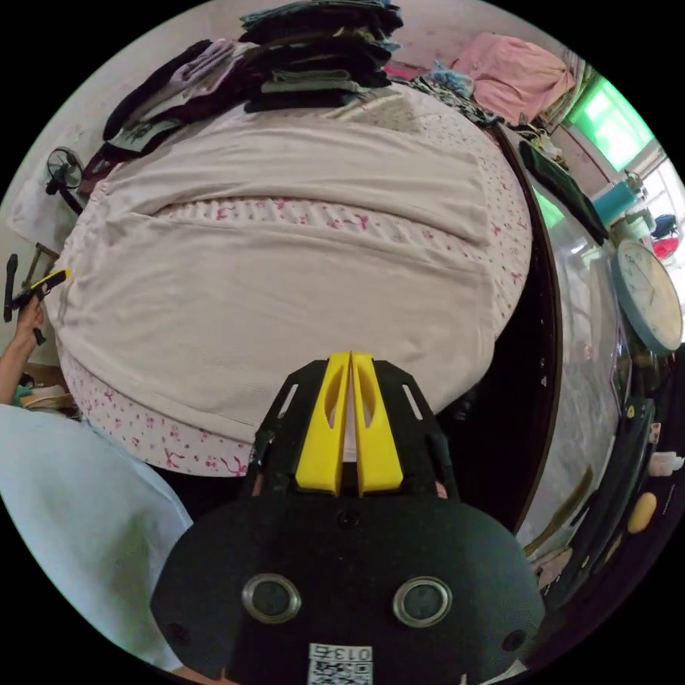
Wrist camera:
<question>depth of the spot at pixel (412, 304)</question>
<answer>~0.205 m</answer>
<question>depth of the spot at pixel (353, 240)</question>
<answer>~0.218 m</answer>
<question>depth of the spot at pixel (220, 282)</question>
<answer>~0.207 m</answer>
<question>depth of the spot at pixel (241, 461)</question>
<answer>~0.178 m</answer>
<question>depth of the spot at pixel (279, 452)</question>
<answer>~0.064 m</answer>
